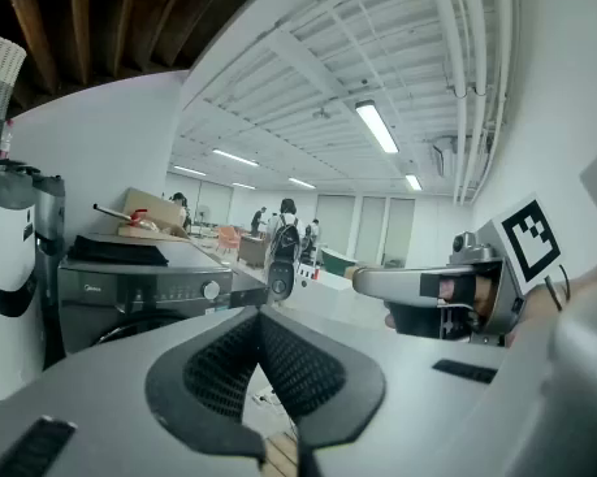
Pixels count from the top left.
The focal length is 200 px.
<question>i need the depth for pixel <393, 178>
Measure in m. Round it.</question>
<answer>4.6 m</answer>
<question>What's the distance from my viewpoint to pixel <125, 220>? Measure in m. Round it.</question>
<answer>1.0 m</answer>
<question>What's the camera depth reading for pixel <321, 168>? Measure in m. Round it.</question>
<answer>4.8 m</answer>
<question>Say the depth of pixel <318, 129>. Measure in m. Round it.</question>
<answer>2.9 m</answer>
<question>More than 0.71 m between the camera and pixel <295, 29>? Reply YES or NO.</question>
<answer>YES</answer>
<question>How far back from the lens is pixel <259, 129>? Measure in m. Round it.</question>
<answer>3.0 m</answer>
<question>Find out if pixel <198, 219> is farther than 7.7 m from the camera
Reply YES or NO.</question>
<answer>NO</answer>
